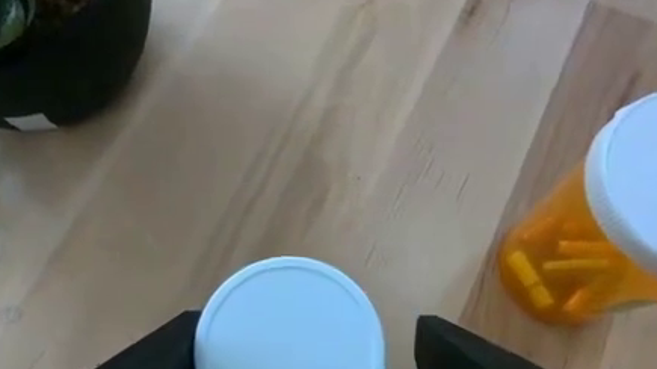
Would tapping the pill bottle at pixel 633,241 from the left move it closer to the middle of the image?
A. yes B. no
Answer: B
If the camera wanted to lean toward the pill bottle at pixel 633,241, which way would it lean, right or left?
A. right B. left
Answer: A
